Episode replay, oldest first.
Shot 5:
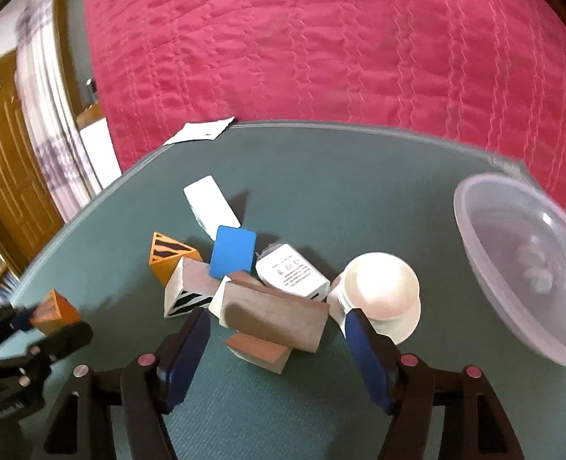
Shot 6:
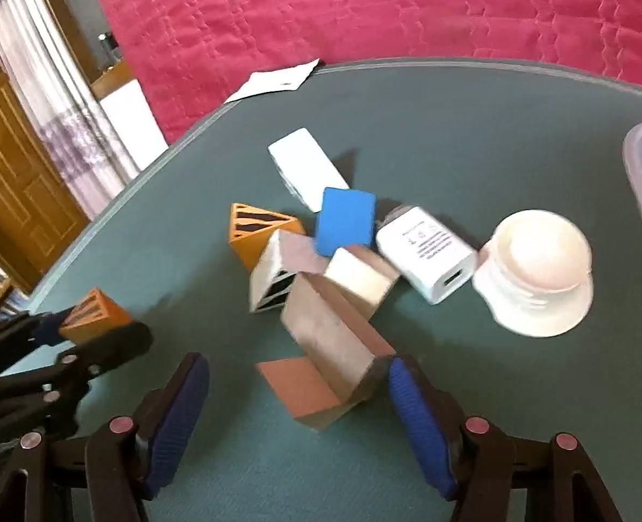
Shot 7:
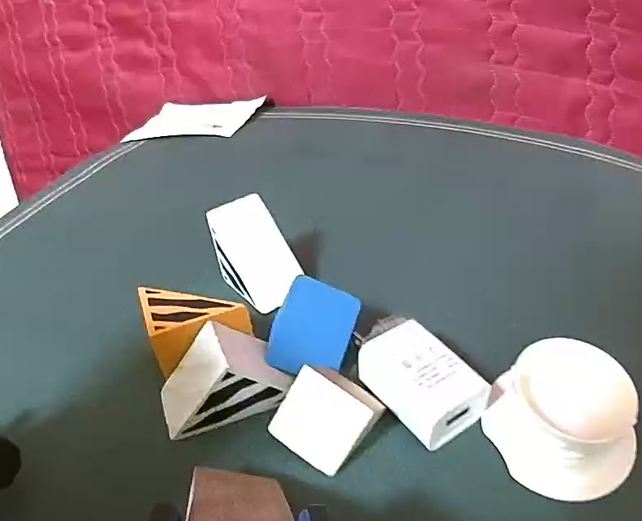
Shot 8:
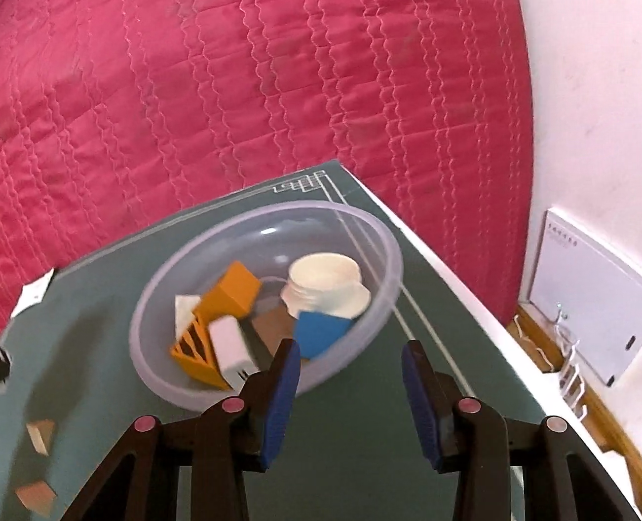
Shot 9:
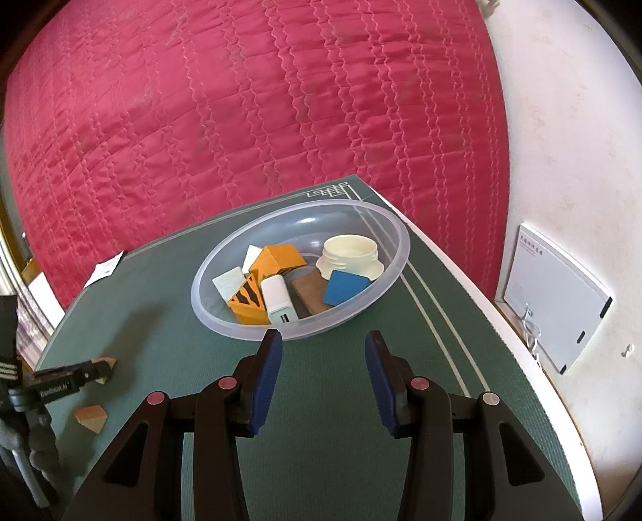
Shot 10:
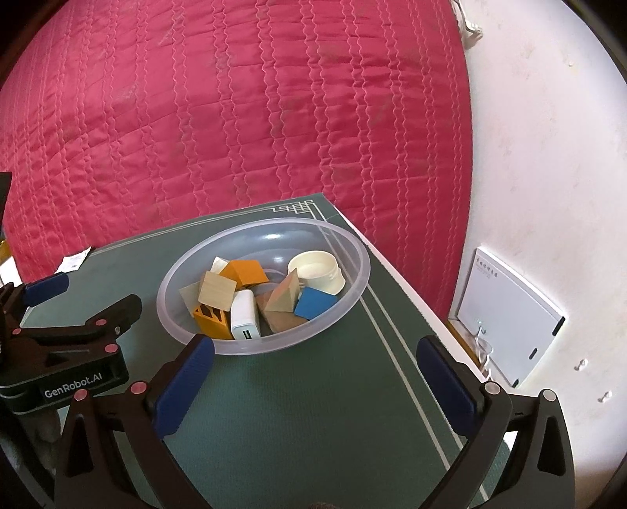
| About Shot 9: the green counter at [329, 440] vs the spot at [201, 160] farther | The spot at [201, 160]. |
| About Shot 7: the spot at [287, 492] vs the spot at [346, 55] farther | The spot at [346, 55]. |
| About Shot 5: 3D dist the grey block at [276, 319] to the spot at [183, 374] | 2 inches. |
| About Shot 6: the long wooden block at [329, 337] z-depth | 5 inches. |
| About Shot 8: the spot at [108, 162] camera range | 17 inches. |
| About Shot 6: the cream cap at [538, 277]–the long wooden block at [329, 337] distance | 4 inches. |
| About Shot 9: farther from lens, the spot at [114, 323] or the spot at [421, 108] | The spot at [421, 108]. |
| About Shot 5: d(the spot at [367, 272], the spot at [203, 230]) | 6 inches. |
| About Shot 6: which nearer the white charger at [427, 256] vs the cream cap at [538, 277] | The cream cap. |
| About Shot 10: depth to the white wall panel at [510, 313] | 22 inches. |
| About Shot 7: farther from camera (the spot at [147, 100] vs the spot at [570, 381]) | The spot at [147, 100]. |
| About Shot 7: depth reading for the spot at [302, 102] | 22 inches. |
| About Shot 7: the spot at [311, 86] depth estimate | 21 inches. |
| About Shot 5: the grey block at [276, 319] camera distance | 5 inches. |
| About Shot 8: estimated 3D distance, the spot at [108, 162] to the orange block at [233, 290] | 17 inches. |
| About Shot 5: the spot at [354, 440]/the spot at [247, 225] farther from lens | The spot at [247, 225]. |
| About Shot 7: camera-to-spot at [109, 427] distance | 7 inches. |
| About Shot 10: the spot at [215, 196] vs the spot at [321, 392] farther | The spot at [215, 196]. |
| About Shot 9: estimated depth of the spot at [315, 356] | 7 inches. |
